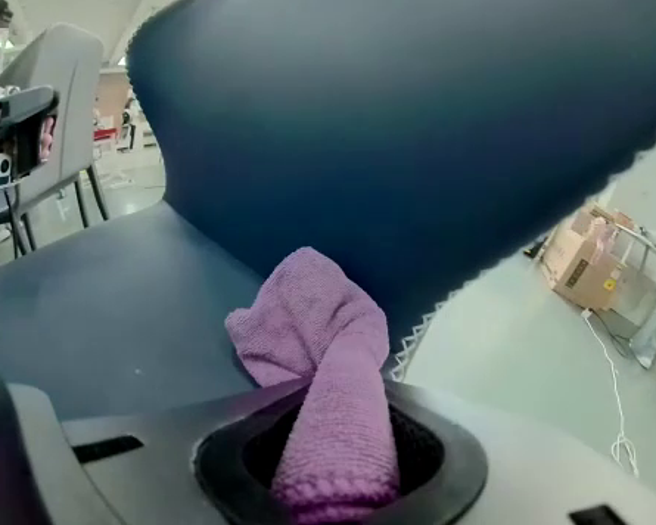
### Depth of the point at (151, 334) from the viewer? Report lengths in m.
I'd estimate 0.127 m.

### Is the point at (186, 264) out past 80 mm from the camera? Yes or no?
yes

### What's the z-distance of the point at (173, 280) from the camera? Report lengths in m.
About 0.166 m from the camera.

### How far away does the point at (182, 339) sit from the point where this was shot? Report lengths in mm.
131 mm.

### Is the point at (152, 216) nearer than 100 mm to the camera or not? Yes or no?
no

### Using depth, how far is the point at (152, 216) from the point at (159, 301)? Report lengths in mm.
Straight line: 152 mm.

